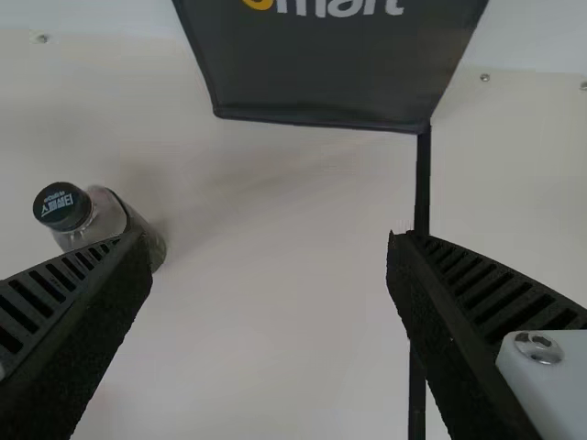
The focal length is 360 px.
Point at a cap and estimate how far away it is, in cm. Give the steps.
Location: (61, 206)
Edge pixels: (44, 188), (80, 224)
Size in pixels = sqrt((80 - 44)**2 + (224 - 188)**2) = 51 px
True size ~ 4.2 cm
Depth = focal length * true size / size in pixels = 360 * 4.2 / 51 = 29.6 cm
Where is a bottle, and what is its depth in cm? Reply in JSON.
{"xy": [80, 217], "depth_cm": 29.4}
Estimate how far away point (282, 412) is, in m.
0.374
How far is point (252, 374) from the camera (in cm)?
38.8
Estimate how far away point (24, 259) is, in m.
0.444
